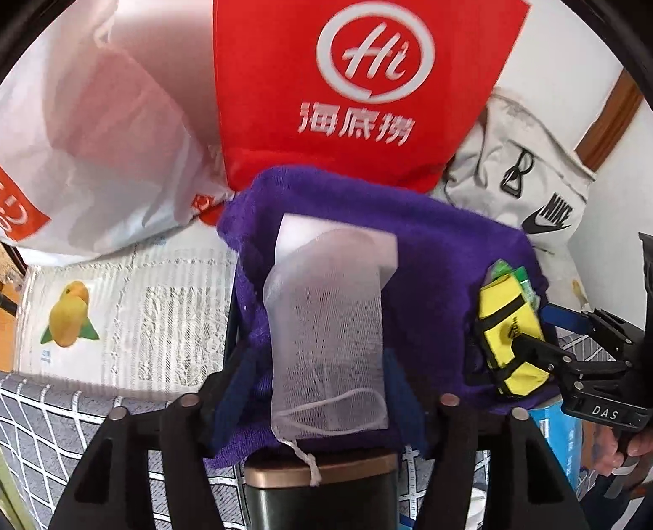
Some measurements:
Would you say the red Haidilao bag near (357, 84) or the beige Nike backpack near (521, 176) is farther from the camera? I'd go with the beige Nike backpack.
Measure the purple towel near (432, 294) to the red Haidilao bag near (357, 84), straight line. Looks like 19 cm.
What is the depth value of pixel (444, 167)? Pixel (444, 167) sits about 24 cm away.
